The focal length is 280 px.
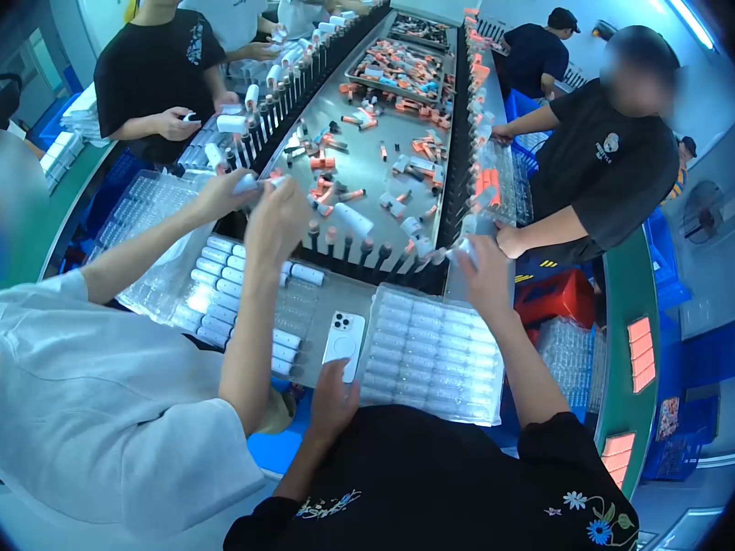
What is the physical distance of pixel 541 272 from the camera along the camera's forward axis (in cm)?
97.2

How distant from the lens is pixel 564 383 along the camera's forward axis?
876mm

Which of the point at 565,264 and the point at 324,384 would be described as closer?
the point at 324,384

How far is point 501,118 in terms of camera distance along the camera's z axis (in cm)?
121.1

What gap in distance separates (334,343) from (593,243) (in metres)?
0.889

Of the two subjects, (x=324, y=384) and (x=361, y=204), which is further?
(x=361, y=204)

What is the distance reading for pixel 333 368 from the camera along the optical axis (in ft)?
1.628

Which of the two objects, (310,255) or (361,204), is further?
(361,204)

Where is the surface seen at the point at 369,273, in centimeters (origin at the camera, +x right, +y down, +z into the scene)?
(0.4, -0.4, 70.0)

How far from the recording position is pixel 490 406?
0.586 m

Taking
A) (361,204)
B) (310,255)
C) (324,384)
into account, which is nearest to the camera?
(324,384)

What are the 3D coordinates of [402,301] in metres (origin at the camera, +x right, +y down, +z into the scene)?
(0.081, 0.061, 0.655)

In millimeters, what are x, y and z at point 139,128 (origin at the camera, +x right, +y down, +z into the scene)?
(-629, -414, 511)

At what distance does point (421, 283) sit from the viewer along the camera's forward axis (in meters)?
0.778

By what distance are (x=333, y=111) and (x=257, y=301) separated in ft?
3.122

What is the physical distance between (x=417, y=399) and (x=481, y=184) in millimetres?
688

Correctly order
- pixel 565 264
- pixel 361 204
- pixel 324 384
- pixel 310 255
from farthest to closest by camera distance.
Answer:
1. pixel 565 264
2. pixel 361 204
3. pixel 310 255
4. pixel 324 384

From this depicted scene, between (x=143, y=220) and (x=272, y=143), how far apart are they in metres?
0.469

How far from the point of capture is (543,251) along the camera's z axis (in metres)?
0.883

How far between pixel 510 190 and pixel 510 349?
725mm

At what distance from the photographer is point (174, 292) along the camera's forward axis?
59.5 centimetres

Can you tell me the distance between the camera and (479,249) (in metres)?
0.408

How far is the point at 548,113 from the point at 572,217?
55.1 cm
